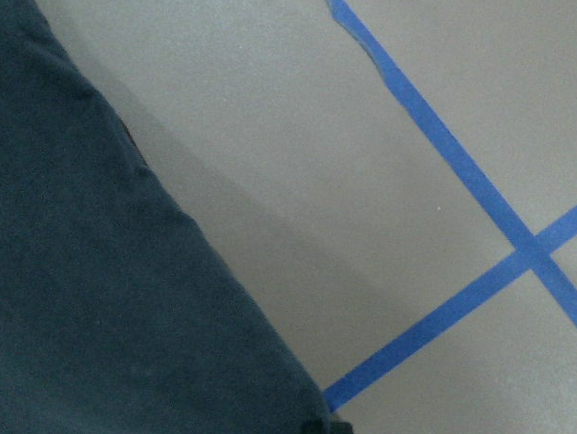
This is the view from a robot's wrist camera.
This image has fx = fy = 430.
**Question:** Distance of the point at (509, 170) relative to the point at (388, 252) in cm?
**Answer:** about 7 cm

**Question:** What's the depth to the point at (388, 252) in cm?
**Answer:** about 20 cm

**Question:** Is the point at (569, 405) at less than 10 cm from the camera?
**Answer:** no

**Question:** please estimate depth for the point at (509, 170)
[cm]
**Answer:** about 20 cm

